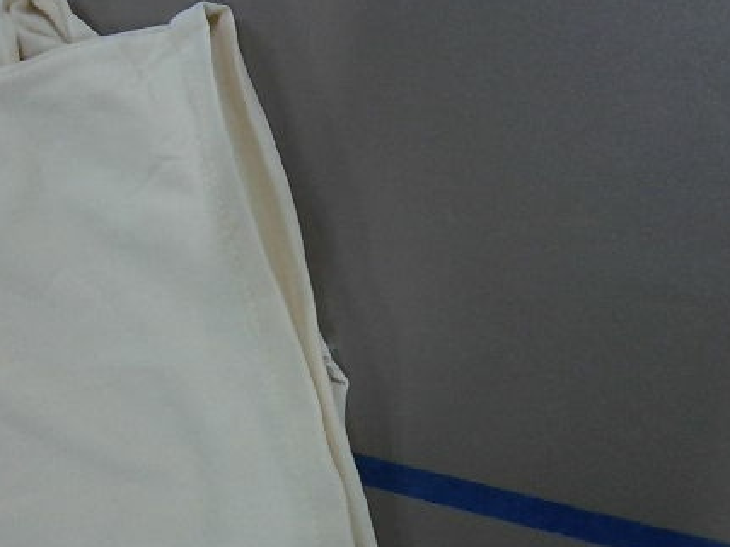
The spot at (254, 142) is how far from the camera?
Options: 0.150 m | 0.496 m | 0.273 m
0.273 m
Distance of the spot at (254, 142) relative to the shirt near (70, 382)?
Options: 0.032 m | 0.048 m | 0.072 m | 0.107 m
0.107 m
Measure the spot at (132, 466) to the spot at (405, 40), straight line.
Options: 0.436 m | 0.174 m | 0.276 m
0.174 m
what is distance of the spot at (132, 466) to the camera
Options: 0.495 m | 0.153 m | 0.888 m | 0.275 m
0.275 m
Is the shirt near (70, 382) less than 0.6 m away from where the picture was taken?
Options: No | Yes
Yes
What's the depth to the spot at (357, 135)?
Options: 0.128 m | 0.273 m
0.273 m
